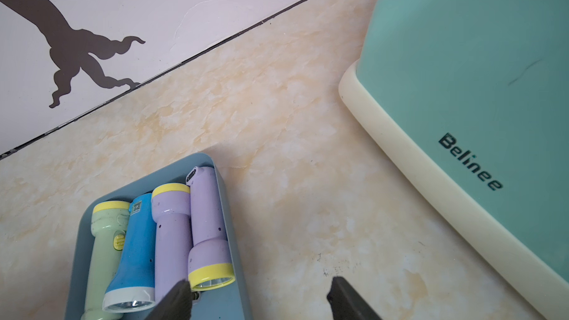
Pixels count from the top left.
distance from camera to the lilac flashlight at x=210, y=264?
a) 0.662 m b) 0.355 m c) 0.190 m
c
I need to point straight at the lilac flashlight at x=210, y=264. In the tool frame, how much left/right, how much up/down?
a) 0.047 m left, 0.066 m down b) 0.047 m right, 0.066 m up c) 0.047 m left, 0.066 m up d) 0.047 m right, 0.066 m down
a
